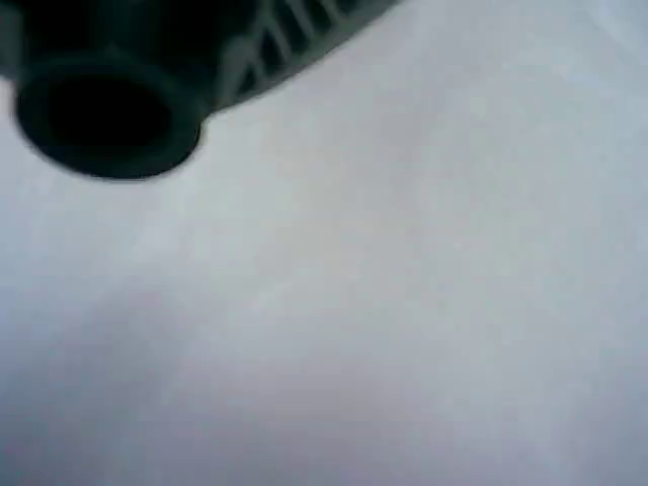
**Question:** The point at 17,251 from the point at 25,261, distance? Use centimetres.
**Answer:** 0.5 centimetres.

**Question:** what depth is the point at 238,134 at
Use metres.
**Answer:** 0.162 metres.

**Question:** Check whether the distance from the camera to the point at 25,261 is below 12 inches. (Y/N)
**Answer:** Y.

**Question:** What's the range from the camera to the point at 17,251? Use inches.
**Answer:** 7.5 inches.

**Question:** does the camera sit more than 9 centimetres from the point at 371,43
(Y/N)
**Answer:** Y.

